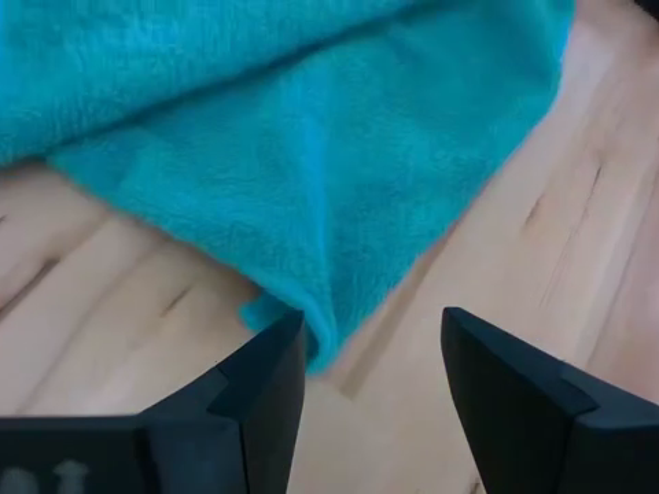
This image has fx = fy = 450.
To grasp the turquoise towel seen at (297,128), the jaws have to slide left.
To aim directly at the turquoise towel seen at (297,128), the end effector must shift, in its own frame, up.
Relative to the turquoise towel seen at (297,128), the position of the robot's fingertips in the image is lower.
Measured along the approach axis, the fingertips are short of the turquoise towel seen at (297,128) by 62 millimetres.
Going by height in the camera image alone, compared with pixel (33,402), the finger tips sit higher.
